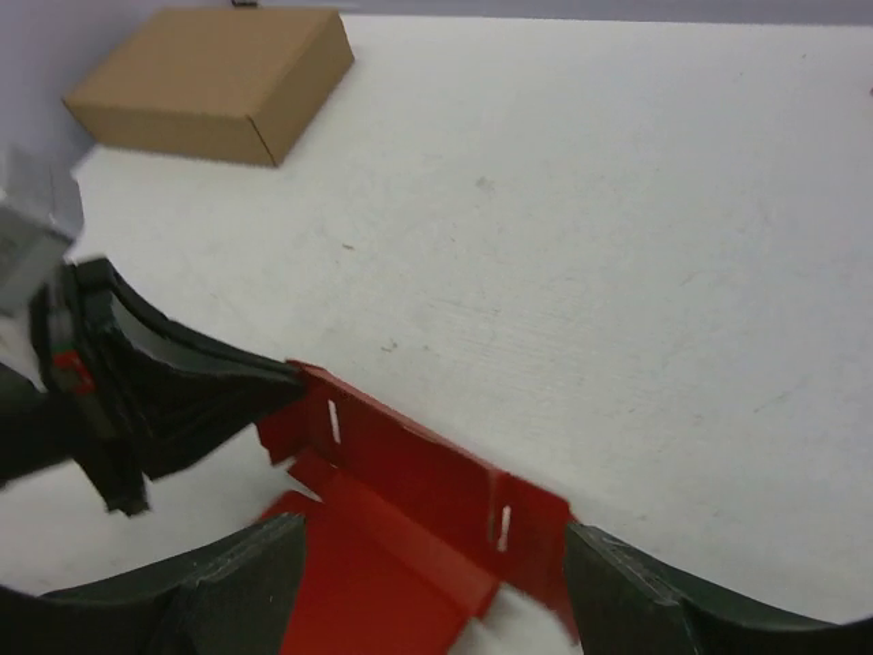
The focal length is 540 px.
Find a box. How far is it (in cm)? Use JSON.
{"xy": [228, 82], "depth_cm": 52.2}
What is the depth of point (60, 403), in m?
0.196
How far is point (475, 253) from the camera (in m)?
0.418
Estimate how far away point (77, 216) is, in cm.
17.4
